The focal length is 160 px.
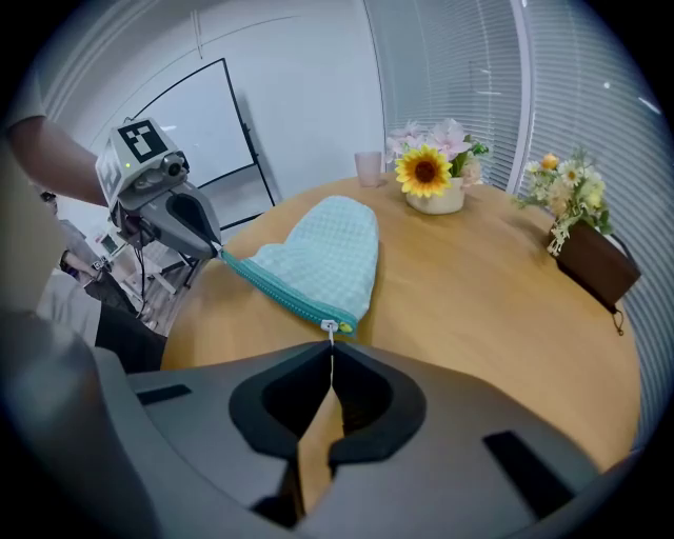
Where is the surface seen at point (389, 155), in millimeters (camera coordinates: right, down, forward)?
(112, -232, 283)

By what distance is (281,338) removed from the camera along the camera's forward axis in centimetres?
17.1

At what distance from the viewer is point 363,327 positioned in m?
0.167

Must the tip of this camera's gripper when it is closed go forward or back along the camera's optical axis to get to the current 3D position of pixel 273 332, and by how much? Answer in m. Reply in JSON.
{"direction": "forward", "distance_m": 0.071}

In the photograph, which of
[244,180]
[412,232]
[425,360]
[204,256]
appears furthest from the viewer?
[244,180]

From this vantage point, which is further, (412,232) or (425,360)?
(412,232)

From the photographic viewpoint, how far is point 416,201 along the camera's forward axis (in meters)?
0.305

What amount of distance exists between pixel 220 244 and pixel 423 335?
268 mm

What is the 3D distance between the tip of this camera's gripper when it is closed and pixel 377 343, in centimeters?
7.4

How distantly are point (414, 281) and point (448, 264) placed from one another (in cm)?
6.6

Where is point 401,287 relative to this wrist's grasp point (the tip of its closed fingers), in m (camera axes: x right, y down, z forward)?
(0.092, -0.025, 0.088)

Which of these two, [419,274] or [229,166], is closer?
[419,274]

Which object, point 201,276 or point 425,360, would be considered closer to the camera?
point 425,360

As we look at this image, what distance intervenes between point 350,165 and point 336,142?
10.67 inches

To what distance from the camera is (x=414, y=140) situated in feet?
0.771

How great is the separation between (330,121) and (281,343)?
5.631 ft

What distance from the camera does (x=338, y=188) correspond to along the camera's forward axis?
484 mm

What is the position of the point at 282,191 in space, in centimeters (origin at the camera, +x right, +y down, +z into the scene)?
(-55.0, -78.8, 153.1)

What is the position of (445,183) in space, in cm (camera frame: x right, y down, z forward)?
(17.6, -13.1, 20.7)

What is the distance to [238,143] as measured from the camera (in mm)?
943

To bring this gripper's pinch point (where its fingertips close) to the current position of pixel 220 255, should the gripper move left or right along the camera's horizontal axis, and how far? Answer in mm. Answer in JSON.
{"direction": "left", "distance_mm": 139}

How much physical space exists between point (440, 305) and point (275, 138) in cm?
171.5

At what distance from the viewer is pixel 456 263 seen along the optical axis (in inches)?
8.07

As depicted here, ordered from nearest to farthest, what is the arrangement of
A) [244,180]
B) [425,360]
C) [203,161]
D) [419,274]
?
[425,360], [419,274], [203,161], [244,180]

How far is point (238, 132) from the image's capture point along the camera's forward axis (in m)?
0.883

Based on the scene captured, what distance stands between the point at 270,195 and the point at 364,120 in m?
1.132

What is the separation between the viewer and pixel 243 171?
4.189 feet
